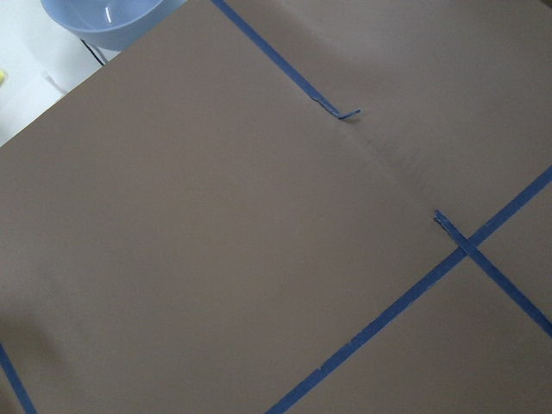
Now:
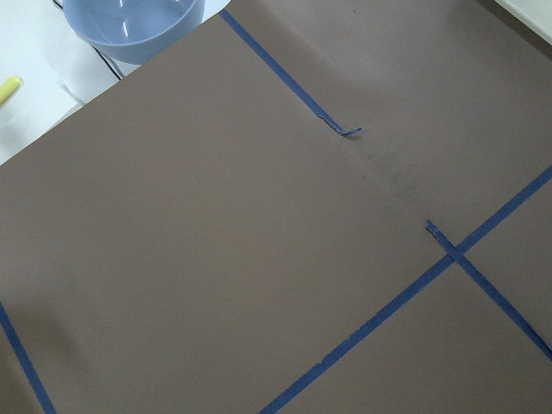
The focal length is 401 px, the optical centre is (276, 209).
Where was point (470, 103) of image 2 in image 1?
[482, 77]
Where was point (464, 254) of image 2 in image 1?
[477, 247]
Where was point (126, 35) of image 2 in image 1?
[109, 21]
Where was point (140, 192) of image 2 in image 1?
[123, 188]
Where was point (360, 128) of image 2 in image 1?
[358, 110]
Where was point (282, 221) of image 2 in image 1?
[275, 215]
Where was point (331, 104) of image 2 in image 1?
[327, 85]
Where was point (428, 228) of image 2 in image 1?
[436, 219]
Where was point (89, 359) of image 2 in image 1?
[73, 367]
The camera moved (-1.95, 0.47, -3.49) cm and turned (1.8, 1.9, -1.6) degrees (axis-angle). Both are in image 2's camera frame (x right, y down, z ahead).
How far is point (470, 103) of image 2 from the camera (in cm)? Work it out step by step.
Match in image 1: (482, 77)
Lens distortion: small
With the camera's turn undone = (482, 77) rotated by (-1.8, -1.9, 1.6) degrees = (467, 98)
Disparity in y = 98 - 103 = -5 px, too small to triangulate
Estimated depth: about 43.3 cm
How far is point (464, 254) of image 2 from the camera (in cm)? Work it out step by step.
Match in image 1: (477, 247)
Lens distortion: small
With the camera's turn undone = (477, 247) rotated by (-1.8, -1.9, 1.6) degrees = (460, 264)
Disparity in y = 264 - 254 = 10 px
Pixels from centre = 264 - 209 = 55 px
Depth = (focal length * move down - pixels from centre * move ahead) / disparity = (401 * 0.47 - 55 * (-3.49)) / 10 = (188.47 - (-191.95)) / 10 = 380.42 / 10 = 38.0 cm
